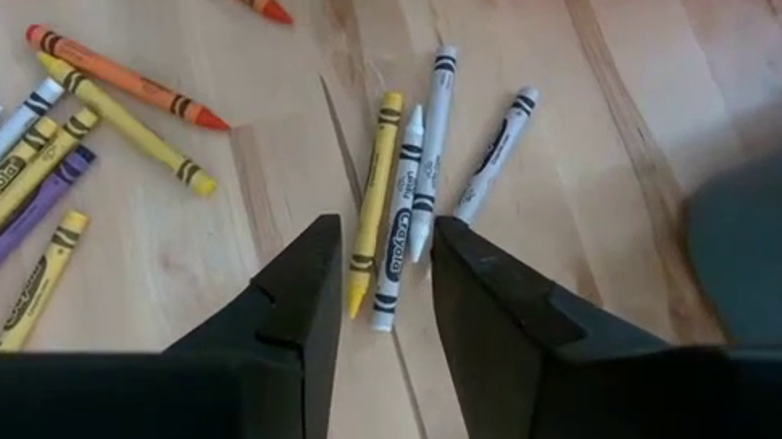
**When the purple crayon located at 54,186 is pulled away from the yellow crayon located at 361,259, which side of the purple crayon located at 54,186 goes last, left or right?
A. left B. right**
B.

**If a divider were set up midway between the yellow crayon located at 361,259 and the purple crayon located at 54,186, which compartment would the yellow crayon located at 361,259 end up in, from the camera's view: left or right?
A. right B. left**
A.

